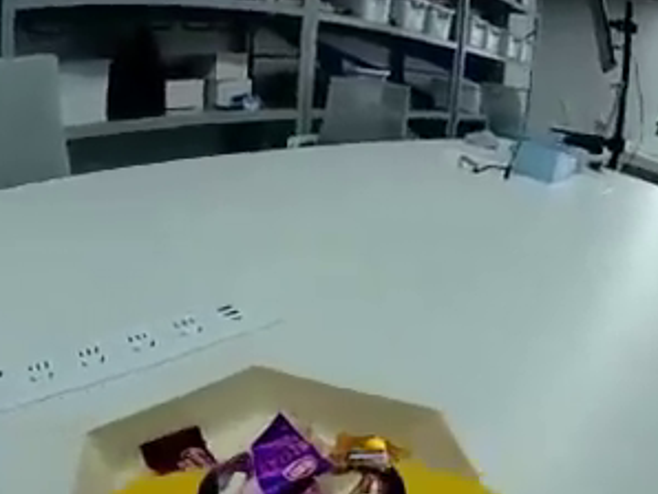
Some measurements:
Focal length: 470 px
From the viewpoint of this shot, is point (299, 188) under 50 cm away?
No
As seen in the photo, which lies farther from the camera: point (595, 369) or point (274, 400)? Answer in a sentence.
Between point (595, 369) and point (274, 400), the object deeper in the scene is point (595, 369).
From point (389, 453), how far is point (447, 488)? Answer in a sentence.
In the real scene, point (389, 453) and point (447, 488) are separated by 16.2 cm, point to point.
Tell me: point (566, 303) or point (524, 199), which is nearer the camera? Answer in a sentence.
Out of point (566, 303) and point (524, 199), closest to the camera is point (566, 303).
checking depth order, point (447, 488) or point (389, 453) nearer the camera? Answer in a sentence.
In this photo, of point (447, 488) and point (389, 453), the one closer to the camera is point (447, 488).
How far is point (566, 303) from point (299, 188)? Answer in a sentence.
distance from point (566, 303) to point (299, 188) is roughly 47.3 cm
